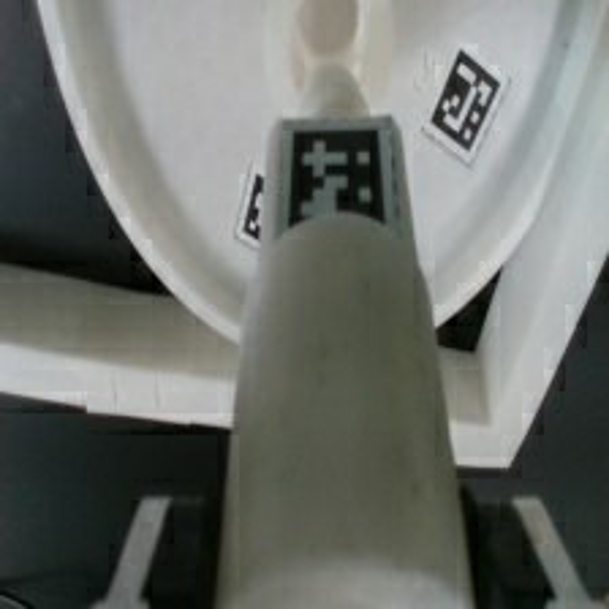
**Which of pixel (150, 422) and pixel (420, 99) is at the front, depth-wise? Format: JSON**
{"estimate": "pixel (420, 99)"}

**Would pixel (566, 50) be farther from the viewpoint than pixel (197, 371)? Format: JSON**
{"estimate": false}

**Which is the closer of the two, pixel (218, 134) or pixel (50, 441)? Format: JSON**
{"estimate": "pixel (218, 134)"}

